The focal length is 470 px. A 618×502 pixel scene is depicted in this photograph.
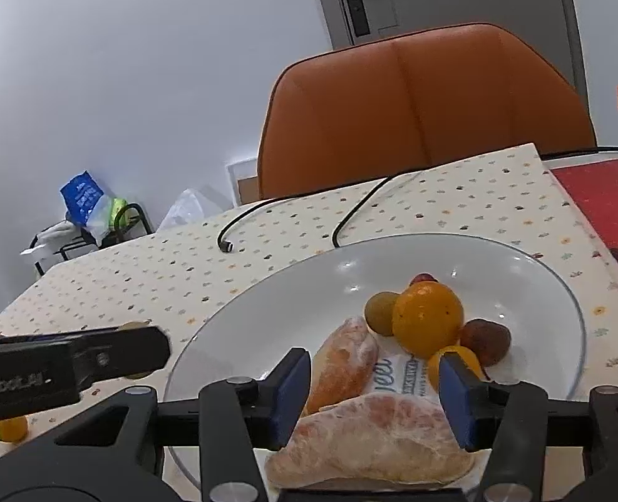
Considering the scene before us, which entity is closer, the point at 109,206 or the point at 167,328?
the point at 167,328

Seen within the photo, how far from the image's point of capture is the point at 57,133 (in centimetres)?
191.7

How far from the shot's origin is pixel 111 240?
6.252 feet

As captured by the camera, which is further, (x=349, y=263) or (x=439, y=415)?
(x=349, y=263)

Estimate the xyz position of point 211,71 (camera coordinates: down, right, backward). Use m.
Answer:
(-0.680, -0.389, -1.677)

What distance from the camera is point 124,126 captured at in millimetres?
1843

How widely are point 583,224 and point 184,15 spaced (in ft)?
5.612

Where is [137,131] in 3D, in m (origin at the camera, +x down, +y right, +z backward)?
(-0.499, -0.737, -1.844)

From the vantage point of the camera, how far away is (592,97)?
4.530 ft

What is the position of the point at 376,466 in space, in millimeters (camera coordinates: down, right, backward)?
(86, 25, -171)

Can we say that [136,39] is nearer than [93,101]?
Yes

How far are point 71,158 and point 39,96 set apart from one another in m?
0.348

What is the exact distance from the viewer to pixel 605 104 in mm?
1277

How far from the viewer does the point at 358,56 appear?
649 mm

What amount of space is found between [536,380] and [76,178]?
2.059m

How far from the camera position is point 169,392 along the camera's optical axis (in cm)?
22.3

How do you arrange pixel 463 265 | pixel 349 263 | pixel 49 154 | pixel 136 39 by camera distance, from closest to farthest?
pixel 463 265 → pixel 349 263 → pixel 136 39 → pixel 49 154

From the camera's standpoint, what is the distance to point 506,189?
409 mm

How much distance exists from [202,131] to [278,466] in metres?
1.756

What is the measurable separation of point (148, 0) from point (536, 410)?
1.945 metres

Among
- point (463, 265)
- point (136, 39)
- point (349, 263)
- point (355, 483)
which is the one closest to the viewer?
point (355, 483)

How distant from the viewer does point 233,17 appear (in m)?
1.568

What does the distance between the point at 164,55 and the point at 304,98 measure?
1328 mm
